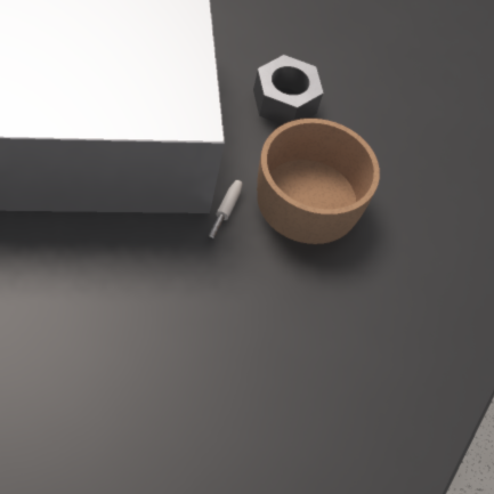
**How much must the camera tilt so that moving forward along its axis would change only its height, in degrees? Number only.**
35

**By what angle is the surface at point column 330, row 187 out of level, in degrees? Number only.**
0

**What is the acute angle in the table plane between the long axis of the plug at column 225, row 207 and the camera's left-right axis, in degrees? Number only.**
69

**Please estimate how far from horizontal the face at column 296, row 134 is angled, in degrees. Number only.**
88

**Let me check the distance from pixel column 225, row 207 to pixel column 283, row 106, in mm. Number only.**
84

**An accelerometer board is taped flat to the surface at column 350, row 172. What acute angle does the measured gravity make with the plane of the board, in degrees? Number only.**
9

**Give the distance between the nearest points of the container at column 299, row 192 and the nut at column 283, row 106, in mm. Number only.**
23

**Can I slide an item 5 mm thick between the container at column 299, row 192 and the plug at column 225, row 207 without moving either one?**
Yes

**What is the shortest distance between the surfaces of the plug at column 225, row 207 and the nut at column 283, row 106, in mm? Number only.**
59

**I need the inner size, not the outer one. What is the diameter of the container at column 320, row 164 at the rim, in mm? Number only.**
64

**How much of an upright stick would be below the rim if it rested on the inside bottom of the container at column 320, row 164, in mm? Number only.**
32

